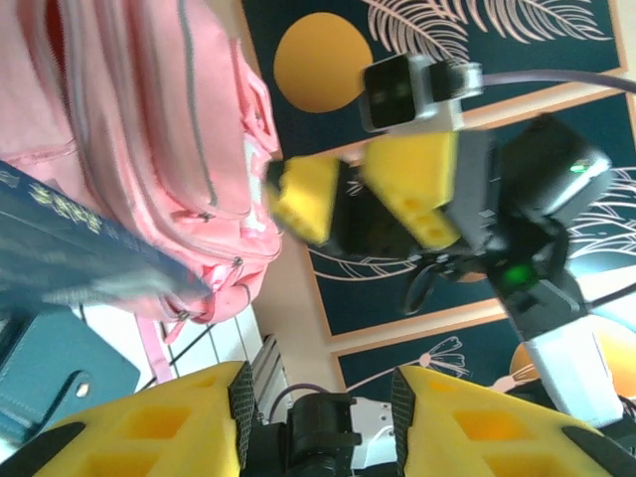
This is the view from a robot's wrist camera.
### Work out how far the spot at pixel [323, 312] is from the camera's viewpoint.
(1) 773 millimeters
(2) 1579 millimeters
1

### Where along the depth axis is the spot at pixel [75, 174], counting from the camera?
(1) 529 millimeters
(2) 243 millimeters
2

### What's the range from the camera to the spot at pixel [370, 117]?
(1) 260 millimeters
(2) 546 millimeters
1

